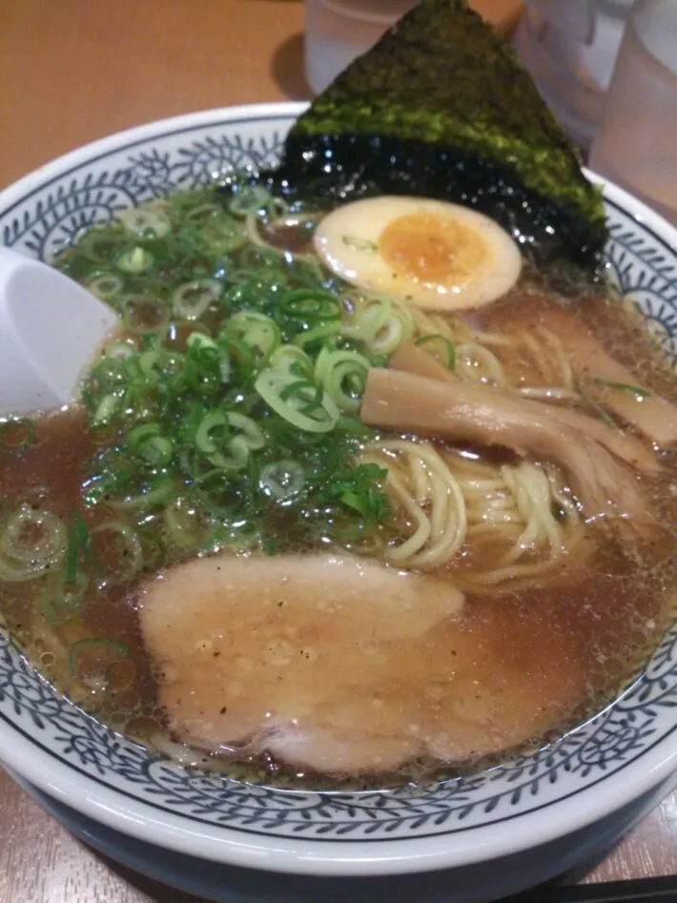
Of the chashu pork slice and the egg yolk, the bigger one in real life is the chashu pork slice.
Out of the chopped green onion seen at (297,401) and the soft-boiled egg half, the one that is bigger in person is the soft-boiled egg half.
A straight line from the chopped green onion seen at (297,401) to the egg yolk seen at (433,249) would be 7.2 cm long.
Comparing the egg yolk with the chashu pork slice, the nearer to the camera is the chashu pork slice.
Taking depth into account, the chashu pork slice seen at (341,665) and the soft-boiled egg half seen at (420,251) are 12.5 cm apart.
